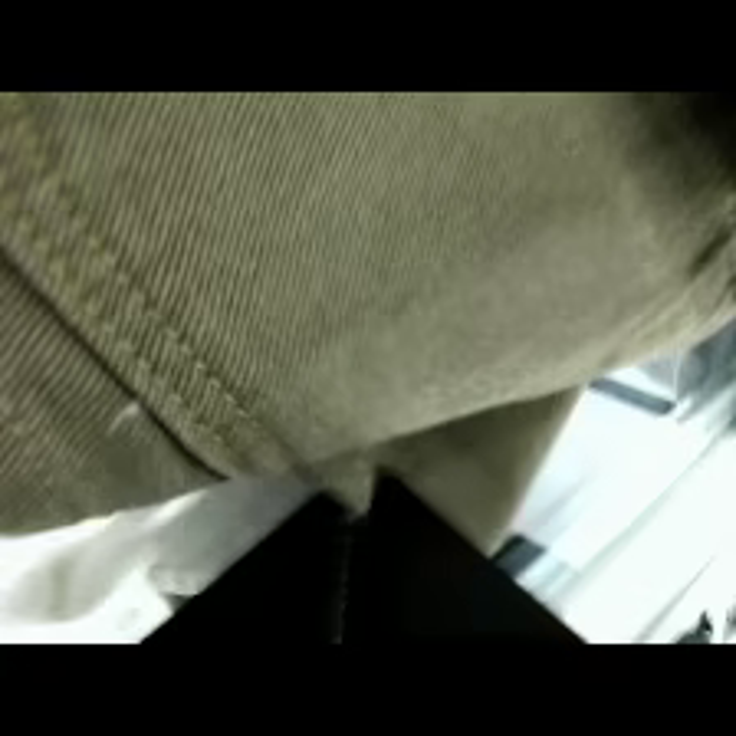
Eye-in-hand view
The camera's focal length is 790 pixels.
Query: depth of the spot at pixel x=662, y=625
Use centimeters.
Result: 51.8 centimeters
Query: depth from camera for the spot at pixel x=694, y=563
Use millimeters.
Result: 528 millimeters
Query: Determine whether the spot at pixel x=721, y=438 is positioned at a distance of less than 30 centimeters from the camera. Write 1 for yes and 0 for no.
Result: 0
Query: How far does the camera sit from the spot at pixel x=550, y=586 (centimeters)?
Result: 39.5 centimeters
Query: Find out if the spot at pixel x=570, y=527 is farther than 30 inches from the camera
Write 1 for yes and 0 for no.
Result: 0
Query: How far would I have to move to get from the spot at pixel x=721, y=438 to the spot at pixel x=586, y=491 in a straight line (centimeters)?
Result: 15.3 centimeters
